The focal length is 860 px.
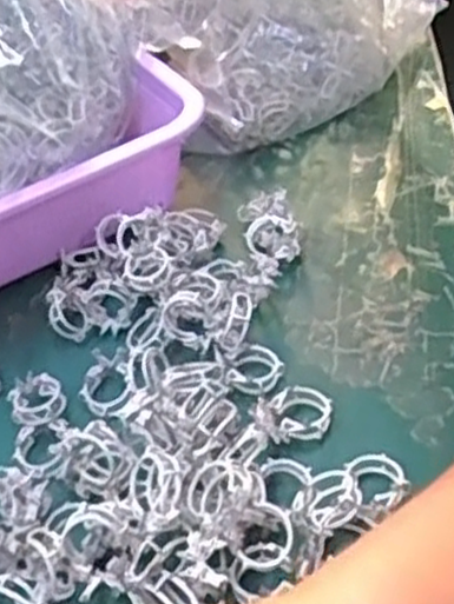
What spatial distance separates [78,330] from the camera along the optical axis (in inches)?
17.62

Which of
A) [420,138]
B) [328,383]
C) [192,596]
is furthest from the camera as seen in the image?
[420,138]

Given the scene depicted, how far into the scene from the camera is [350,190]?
0.51 m

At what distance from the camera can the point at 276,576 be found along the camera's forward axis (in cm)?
33.7

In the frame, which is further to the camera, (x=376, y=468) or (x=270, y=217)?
(x=270, y=217)

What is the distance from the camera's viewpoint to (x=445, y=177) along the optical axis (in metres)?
0.51

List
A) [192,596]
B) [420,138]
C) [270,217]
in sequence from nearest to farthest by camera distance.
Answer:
[192,596]
[270,217]
[420,138]

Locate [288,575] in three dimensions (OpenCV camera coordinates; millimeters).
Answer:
(23, 102, 336)

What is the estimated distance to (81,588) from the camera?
33.6cm

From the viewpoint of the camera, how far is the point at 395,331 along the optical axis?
1.408ft

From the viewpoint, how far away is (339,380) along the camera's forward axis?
0.41 metres

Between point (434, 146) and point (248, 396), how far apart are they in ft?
0.73

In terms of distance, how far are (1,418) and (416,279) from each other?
221mm

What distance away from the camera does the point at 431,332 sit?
0.43 metres

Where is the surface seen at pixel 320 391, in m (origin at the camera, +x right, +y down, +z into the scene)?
(0.043, 0.041, 0.406)

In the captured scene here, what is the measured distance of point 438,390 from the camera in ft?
1.31

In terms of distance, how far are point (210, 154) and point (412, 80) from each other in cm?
15.8

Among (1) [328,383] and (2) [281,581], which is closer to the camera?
(2) [281,581]

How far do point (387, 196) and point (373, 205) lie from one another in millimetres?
12

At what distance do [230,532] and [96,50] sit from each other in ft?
0.94

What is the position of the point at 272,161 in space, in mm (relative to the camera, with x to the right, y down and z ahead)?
(29, -90, 545)

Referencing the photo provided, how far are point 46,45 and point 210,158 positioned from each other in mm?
141
